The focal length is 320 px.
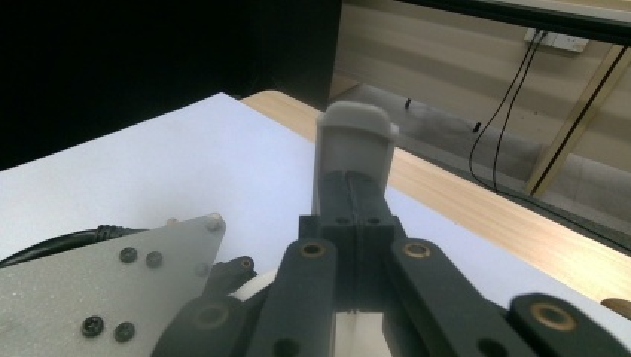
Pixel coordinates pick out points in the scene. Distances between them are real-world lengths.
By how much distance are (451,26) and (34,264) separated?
141.5 cm

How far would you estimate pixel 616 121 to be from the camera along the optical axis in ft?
3.519

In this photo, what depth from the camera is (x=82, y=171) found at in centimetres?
35.9

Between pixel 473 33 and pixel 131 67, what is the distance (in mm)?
1140

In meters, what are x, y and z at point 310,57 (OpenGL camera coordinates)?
(-0.017, 0.453, -1.212)

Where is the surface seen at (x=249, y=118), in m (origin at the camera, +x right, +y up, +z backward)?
(-0.093, 0.085, -0.459)

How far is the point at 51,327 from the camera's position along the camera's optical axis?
0.075m

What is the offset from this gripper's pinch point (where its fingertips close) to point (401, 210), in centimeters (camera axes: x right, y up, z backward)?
(7.8, -2.6, -21.6)

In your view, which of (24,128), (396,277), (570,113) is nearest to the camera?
(396,277)

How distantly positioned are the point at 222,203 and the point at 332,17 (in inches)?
43.63

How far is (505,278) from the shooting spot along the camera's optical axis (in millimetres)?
270

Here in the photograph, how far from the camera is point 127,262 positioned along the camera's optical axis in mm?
93

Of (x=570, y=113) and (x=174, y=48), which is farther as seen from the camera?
(x=570, y=113)

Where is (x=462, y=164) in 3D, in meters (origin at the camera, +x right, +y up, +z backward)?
(0.678, 0.063, -1.487)

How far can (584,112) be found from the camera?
1109mm

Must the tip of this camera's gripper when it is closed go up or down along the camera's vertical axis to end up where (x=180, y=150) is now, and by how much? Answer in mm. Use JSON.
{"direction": "up", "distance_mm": 40}

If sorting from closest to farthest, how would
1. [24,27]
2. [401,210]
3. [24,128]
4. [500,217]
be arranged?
[401,210] → [500,217] → [24,27] → [24,128]

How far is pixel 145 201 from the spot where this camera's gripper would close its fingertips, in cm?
28.2

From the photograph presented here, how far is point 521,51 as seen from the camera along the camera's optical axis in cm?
112.9

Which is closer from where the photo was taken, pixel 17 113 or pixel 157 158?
pixel 157 158

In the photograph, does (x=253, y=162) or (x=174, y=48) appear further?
(x=174, y=48)

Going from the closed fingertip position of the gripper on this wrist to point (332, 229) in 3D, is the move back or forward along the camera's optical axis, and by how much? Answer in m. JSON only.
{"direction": "back", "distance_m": 0.034}

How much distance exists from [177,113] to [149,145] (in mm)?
79

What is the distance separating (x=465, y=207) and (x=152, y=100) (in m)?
0.750

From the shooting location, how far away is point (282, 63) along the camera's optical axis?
43.37 inches

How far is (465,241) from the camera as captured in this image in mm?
299

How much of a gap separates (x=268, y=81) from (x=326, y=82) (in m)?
0.361
